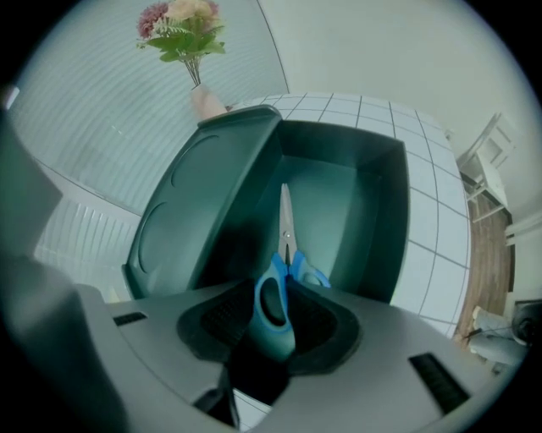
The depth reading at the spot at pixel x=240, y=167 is 10.7 centimeters.
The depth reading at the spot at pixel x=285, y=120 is 12.3 centimeters.
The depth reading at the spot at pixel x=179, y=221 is 10.7 centimeters.
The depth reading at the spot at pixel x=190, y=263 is 8.7 centimeters.
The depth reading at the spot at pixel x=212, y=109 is 21.5 centimeters.
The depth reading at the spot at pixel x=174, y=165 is 14.8 centimeters.
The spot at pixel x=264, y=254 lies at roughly 13.7 centimeters from the camera.
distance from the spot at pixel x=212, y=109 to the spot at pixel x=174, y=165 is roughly 17.4 centimeters
